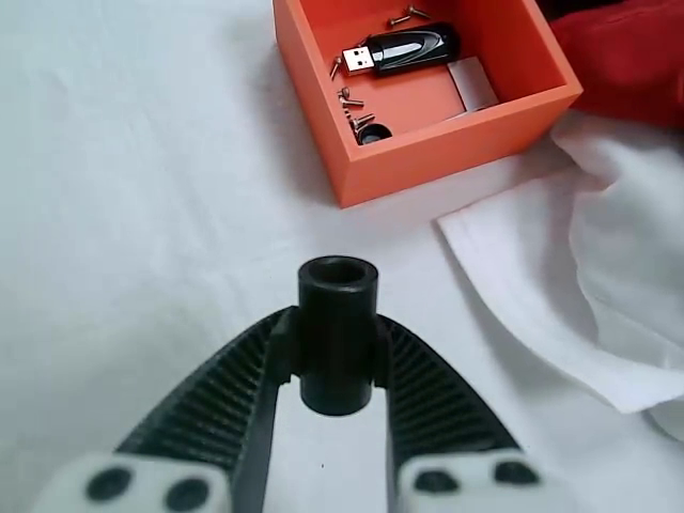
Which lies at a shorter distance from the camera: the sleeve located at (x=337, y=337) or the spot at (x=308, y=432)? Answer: The sleeve located at (x=337, y=337)
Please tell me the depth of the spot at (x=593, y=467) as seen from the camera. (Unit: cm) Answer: Approximately 20.8 cm
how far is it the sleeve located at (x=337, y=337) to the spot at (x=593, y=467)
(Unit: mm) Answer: Approximately 152 mm
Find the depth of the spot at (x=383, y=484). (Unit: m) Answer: Approximately 0.198 m
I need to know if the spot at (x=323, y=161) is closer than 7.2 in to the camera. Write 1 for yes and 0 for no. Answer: 0
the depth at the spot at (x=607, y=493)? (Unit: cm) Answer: Approximately 20.5 cm
